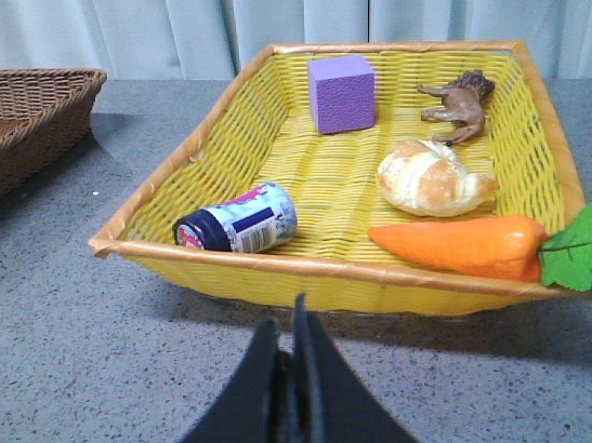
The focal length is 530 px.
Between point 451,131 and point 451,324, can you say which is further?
point 451,131

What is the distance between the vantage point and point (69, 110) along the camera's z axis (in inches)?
22.64

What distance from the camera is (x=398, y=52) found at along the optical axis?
0.587 m

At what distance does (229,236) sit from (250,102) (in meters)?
0.238

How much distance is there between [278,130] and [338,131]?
0.066m

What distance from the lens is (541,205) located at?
362 mm

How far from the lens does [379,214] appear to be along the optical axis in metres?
0.443

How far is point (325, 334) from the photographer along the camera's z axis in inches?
4.12

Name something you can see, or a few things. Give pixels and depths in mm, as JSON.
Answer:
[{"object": "small brown toy animal", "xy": [458, 104], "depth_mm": 531}, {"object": "toy croissant", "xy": [434, 177], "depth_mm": 405}, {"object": "purple foam cube", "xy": [340, 93], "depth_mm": 537}]

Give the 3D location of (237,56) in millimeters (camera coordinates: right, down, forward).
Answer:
(-87, -246, 788)

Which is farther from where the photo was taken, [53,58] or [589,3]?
[53,58]

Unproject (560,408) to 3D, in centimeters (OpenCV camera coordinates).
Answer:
(13.9, 9.9, 28.9)

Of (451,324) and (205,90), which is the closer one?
(451,324)

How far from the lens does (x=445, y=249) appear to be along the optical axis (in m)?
0.333

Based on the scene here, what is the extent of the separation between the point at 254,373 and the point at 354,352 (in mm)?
251

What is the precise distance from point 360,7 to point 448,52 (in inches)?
6.83

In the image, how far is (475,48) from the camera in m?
0.574

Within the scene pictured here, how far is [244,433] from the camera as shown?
72 millimetres
